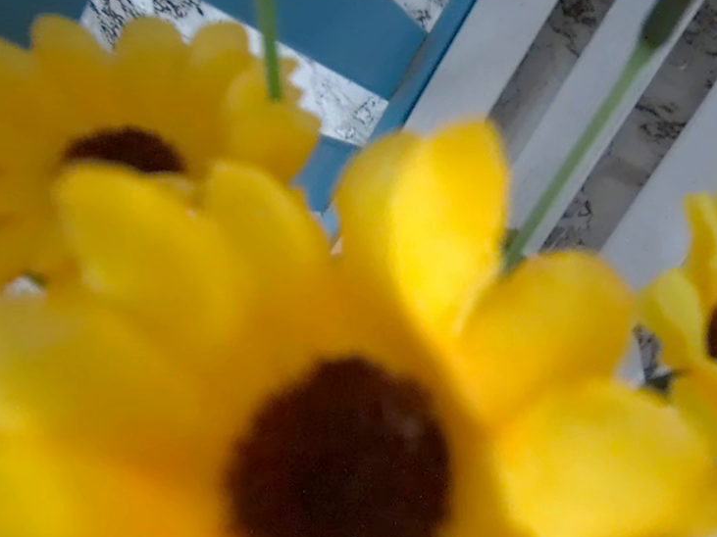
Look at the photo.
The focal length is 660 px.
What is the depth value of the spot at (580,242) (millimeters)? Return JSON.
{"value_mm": 176}
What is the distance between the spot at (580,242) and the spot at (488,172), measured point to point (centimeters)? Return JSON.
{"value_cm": 13.2}
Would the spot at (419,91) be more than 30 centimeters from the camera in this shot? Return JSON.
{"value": false}
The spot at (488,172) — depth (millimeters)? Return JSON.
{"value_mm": 55}
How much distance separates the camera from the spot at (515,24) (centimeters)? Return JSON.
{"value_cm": 18.4}
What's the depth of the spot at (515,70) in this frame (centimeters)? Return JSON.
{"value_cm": 18.4}
